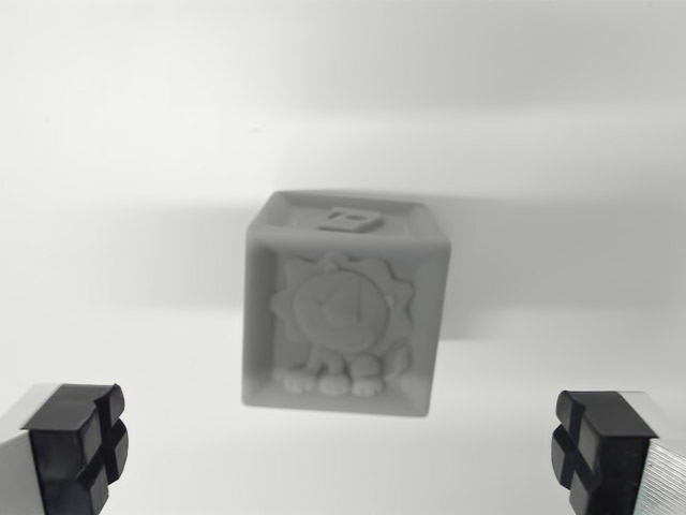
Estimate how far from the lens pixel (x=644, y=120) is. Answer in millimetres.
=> Somewhere near 182 mm.
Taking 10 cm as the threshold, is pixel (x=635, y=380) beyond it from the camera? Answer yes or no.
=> yes
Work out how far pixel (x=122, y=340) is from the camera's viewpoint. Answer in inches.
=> Somewhere near 8.2 in.
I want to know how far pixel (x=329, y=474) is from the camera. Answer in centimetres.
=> 22.4 cm.
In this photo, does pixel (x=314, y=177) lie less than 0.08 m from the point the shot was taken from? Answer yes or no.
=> no
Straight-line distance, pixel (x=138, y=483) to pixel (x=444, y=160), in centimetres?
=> It's about 17.8 cm.
